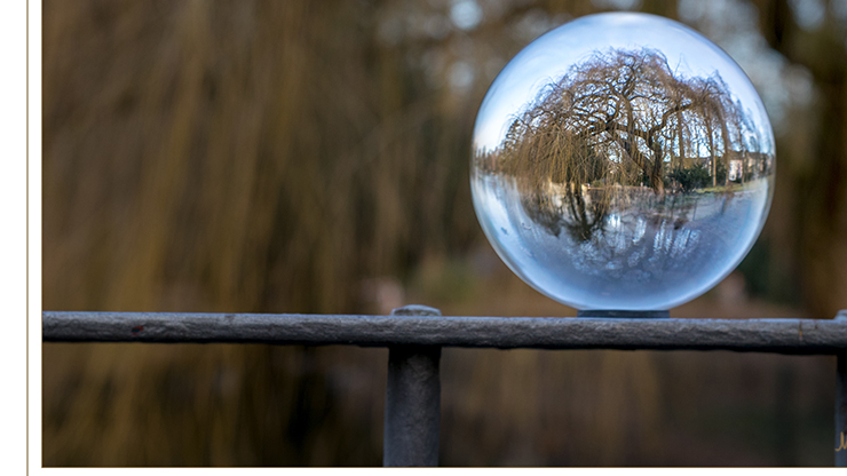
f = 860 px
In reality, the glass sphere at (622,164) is three inches wide.
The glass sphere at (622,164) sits nine inches from the camera.
